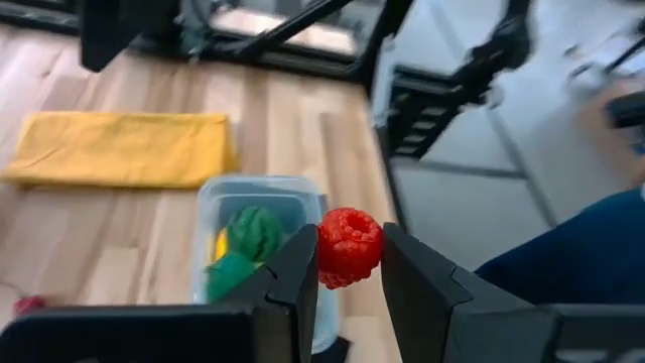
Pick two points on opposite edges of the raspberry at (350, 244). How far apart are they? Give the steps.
True span: about 2.4 cm
Endpoints: (350, 208), (350, 284)
Span in pixels = 284 - 208 = 76 px
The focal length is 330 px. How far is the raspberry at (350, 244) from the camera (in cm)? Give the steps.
Depth = focal length * true span / span in pixels = 330 * 2.4 / 76 = 10.4 cm
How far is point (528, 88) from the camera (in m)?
2.821
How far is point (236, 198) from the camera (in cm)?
35.5
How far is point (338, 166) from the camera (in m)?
0.509
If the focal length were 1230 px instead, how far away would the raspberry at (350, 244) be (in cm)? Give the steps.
Depth = focal length * true span / span in pixels = 1230 * 2.4 / 76 = 38.8 cm
